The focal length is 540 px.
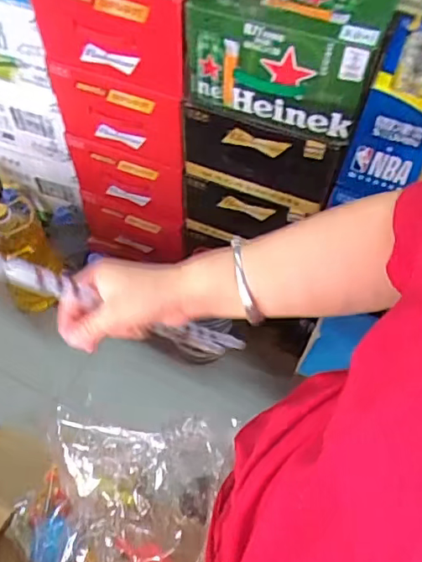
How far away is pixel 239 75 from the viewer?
0.837 metres

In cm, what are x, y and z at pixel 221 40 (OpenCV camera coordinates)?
(1.4, -34.4, 80.2)

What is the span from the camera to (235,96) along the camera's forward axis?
879 mm

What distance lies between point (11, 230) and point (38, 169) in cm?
18.8

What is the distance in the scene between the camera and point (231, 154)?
3.254 feet

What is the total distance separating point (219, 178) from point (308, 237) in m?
0.639

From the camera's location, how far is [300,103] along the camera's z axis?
0.838 m

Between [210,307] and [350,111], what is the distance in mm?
491

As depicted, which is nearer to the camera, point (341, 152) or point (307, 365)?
point (341, 152)

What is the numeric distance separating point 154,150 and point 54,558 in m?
0.765

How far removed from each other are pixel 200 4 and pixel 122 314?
0.553m

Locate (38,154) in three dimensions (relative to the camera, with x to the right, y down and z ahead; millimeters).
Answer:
(-439, -318, 1363)

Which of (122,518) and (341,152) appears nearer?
(122,518)

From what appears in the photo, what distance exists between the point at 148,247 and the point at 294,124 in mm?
561

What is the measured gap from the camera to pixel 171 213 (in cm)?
120.3

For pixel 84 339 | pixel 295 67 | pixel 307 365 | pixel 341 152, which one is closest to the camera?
pixel 84 339

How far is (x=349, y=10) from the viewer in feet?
2.598

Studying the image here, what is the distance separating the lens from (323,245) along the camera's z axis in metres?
0.442

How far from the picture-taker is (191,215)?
1.183m

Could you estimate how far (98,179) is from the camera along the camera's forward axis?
1223 millimetres

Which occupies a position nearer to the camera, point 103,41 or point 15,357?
point 103,41

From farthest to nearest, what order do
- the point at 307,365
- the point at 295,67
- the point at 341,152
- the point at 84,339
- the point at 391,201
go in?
1. the point at 307,365
2. the point at 341,152
3. the point at 295,67
4. the point at 84,339
5. the point at 391,201

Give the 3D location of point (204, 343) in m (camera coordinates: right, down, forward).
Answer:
(-0.008, 0.066, 0.559)
